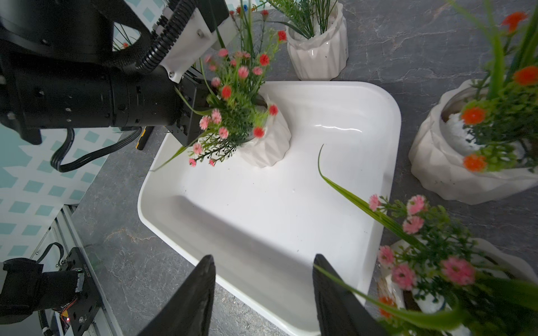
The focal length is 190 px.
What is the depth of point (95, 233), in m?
0.46
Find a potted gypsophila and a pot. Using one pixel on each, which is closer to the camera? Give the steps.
Potted gypsophila: pixel (473, 287), depth ≈ 7.6 cm
Pot: pixel (318, 55), depth ≈ 27.5 cm
Depths: 7.6 < 27.5
Closer: potted gypsophila
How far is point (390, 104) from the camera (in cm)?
19.0
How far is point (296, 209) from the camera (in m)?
0.27
